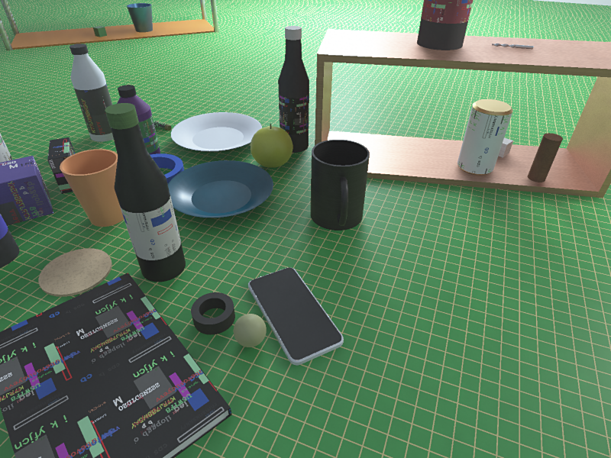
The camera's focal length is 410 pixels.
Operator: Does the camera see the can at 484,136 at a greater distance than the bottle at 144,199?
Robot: Yes.
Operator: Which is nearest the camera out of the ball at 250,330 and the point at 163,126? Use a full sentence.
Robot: Of the two, the ball at 250,330 and the point at 163,126, the one nearest the camera is the ball at 250,330.
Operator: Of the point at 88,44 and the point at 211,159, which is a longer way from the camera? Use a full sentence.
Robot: Of the two, the point at 88,44 and the point at 211,159, the farther is the point at 88,44.
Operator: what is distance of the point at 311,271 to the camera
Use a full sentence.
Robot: In this image, the depth of the point at 311,271 is roughly 57.9 cm.
